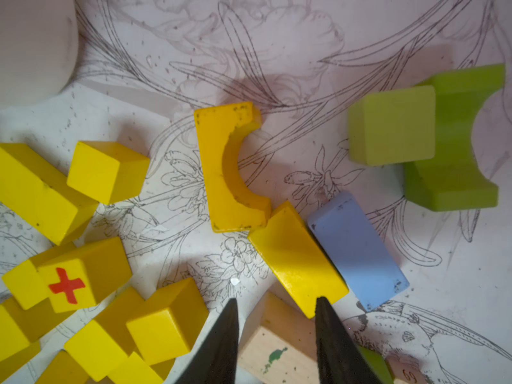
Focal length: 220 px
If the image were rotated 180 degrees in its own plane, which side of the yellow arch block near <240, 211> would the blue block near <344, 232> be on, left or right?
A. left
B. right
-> A.
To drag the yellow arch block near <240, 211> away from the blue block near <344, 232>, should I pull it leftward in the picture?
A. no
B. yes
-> B.
